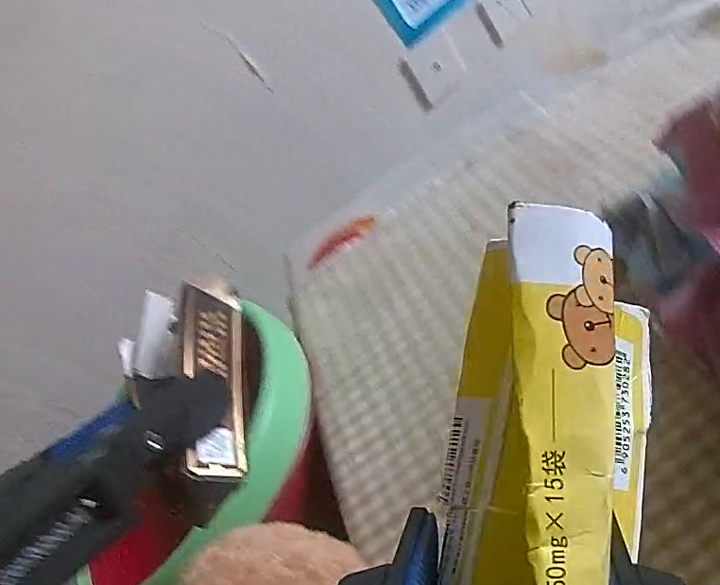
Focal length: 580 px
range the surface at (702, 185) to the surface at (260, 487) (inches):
9.9
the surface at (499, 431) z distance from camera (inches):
3.8
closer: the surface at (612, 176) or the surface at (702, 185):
surface at (702, 185)
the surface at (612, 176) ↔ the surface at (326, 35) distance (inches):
19.6
